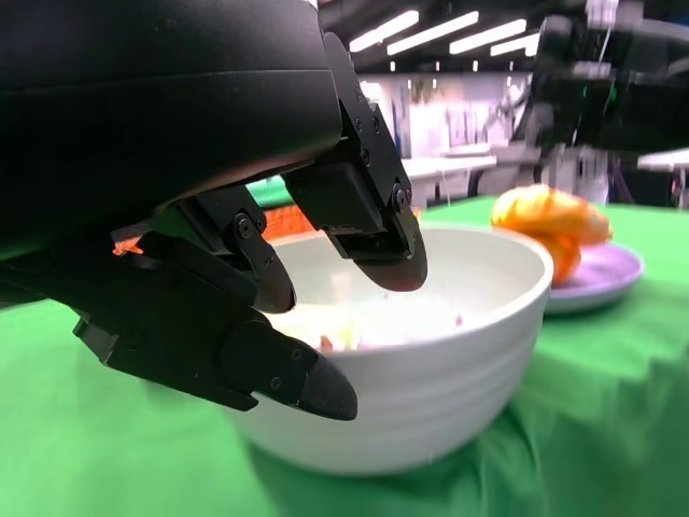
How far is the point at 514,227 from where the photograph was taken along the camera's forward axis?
1.275 feet

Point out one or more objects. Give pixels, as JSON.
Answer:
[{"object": "bowl", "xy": [432, 377]}]

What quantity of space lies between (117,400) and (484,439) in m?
0.253

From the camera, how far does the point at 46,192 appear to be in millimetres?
61

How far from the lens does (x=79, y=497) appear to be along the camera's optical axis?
21.8 cm

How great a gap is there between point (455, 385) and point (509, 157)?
185.8 cm

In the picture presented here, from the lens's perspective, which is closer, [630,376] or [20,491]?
[20,491]

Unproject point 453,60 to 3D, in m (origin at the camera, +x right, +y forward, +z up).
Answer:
(1.349, 5.560, 2.629)

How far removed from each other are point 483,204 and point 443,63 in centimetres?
538.1

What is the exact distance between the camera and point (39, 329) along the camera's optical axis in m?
0.449

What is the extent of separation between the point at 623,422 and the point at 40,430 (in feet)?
1.200

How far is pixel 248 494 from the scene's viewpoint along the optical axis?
208 mm

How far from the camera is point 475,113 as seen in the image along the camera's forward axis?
18.937ft

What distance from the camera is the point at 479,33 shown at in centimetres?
551.9

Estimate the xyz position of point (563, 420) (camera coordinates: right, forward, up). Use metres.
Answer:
(0.121, 0.239, -0.093)

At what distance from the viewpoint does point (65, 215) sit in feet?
0.211

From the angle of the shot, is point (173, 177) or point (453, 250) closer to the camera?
point (173, 177)

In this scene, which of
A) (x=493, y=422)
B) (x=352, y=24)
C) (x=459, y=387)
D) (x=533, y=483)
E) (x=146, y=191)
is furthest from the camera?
(x=352, y=24)
